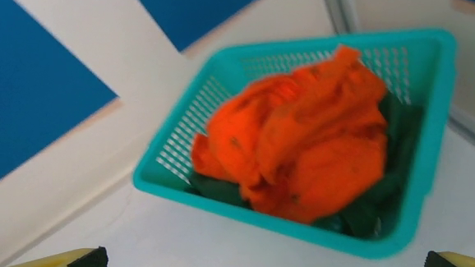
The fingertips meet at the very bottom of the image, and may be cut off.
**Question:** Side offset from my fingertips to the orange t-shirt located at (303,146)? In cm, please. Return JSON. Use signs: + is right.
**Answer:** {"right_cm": 4.1}

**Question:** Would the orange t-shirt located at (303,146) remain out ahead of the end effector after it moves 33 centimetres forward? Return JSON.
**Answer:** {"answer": false}

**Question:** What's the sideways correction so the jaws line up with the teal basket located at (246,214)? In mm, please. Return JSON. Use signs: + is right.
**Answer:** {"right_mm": -17}

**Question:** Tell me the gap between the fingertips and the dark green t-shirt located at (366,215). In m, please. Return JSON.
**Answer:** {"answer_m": 0.258}

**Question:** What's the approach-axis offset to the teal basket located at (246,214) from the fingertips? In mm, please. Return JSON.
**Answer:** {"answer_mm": 184}

